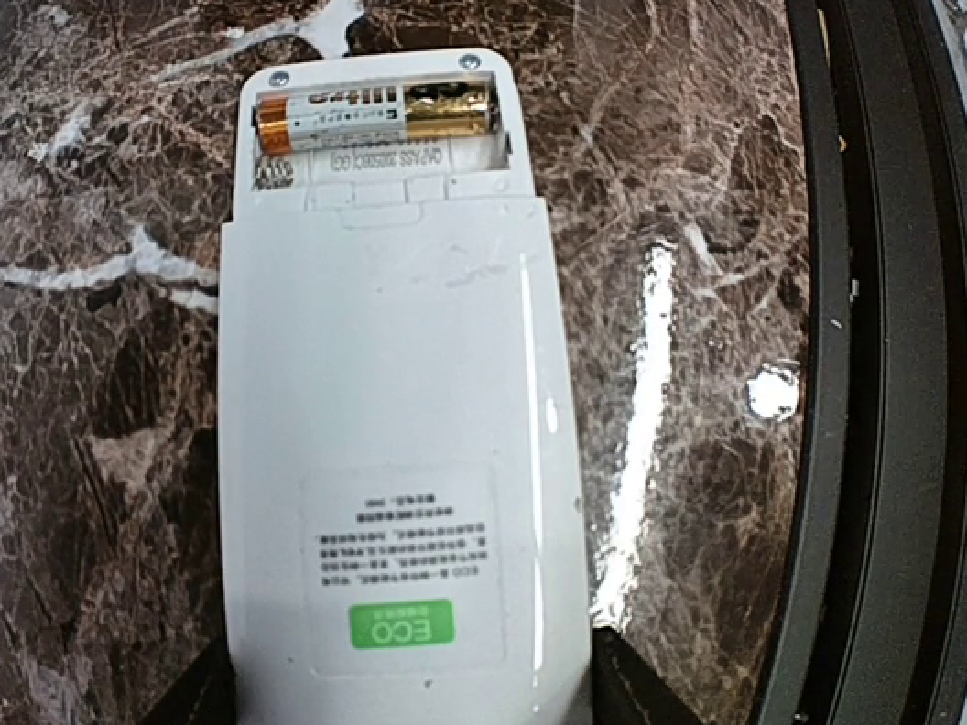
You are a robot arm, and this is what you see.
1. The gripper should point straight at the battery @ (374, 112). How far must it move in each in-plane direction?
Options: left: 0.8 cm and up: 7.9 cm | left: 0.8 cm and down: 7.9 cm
left: 0.8 cm and up: 7.9 cm
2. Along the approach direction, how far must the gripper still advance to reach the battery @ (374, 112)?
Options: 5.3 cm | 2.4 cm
5.3 cm
